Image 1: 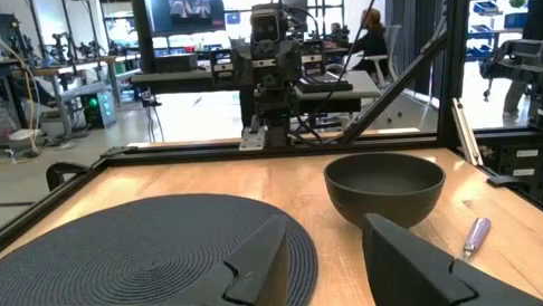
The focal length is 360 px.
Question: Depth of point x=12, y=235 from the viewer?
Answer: 49.5 centimetres

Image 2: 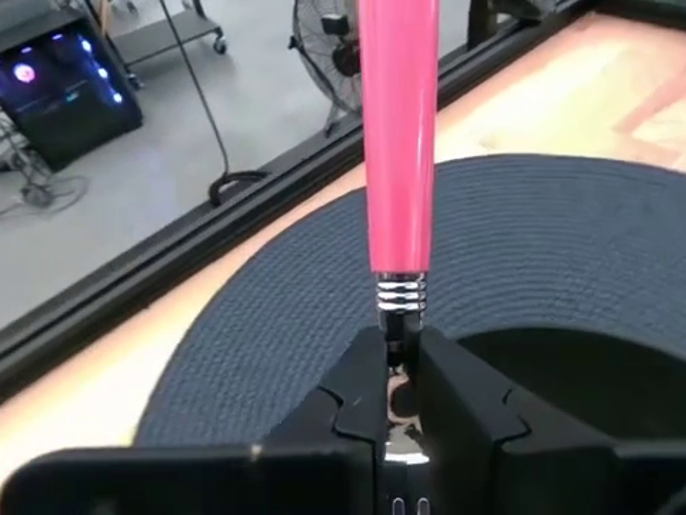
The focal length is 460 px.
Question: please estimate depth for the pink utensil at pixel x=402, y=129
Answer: 9.0 centimetres

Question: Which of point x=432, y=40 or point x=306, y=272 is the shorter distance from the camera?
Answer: point x=432, y=40

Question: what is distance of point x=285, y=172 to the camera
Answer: 31.4 centimetres

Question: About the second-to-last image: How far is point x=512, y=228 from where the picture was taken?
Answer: 42.5 centimetres

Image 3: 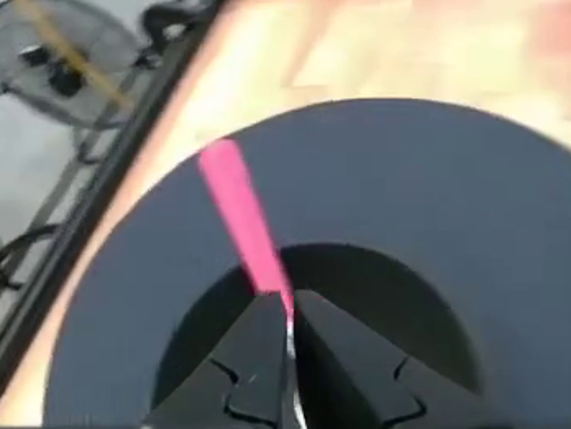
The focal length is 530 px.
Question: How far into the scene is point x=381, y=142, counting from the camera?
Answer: 38.4 centimetres

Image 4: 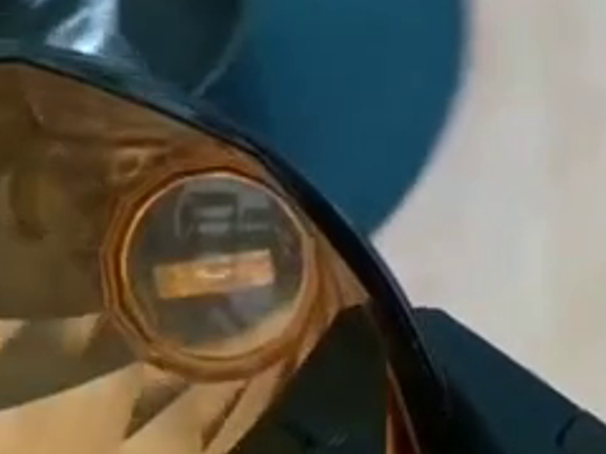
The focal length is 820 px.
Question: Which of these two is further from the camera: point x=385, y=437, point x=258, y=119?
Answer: point x=258, y=119

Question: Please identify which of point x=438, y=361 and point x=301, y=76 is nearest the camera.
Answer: point x=438, y=361

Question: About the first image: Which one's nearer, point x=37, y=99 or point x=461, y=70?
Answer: point x=461, y=70

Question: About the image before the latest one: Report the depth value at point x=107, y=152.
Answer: 45.7 centimetres

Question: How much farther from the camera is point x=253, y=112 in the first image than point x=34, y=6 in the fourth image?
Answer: 47.6 centimetres

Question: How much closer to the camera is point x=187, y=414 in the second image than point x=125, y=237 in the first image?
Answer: 25.3 centimetres

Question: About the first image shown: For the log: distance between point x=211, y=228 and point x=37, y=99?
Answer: 472.4 centimetres

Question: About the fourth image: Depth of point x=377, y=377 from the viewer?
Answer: 8.5 centimetres

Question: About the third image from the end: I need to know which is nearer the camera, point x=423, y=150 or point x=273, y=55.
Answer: point x=423, y=150

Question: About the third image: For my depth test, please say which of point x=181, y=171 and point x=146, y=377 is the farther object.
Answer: point x=181, y=171

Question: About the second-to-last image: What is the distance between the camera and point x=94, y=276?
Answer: 39.1 centimetres

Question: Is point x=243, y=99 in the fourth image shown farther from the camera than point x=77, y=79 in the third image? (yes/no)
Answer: no

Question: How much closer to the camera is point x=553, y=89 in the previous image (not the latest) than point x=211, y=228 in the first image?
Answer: 10.5 centimetres

